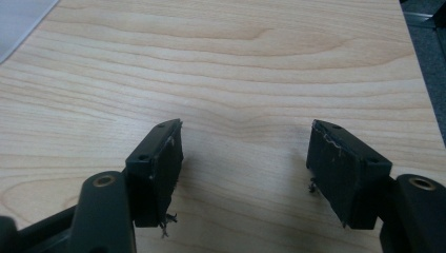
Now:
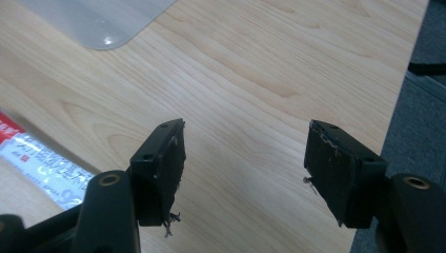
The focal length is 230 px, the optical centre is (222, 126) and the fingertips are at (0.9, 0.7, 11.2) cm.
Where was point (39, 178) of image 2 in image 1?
out of view
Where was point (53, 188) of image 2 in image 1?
out of view
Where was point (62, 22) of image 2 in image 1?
out of view
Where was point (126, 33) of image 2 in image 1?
[7, 45]
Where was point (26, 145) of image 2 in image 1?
out of view
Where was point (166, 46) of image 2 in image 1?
[69, 42]
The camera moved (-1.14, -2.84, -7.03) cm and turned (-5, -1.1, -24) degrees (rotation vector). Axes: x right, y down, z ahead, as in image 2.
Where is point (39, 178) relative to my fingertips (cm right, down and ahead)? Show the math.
In image 1: out of view, so can't triangulate
Depth: about 14.3 cm
Right of the camera = (x - centre x) * depth / focal length = (39 - 222) * 14.3 / 230 = -11.4 cm
Down from the camera = (y - centre y) * depth / focal length = (178 - 126) * 14.3 / 230 = 3.2 cm
Offset = (right, down, depth) - fingertips = (-11.4, 3.2, 14.3) - (0.9, 0.7, 11.2) = (-12.3, 2.5, 3.1) cm
Between the fingers? no
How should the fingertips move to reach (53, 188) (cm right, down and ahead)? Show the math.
In image 1: out of view, so can't triangulate
Depth: about 14.4 cm
Right of the camera: about -10.8 cm
Down from the camera: about 3.9 cm
Offset = (right, down, depth) - fingertips = (-10.8, 3.9, 14.4) - (0.9, 0.7, 11.2) = (-11.7, 3.2, 3.2) cm
Between the fingers? no
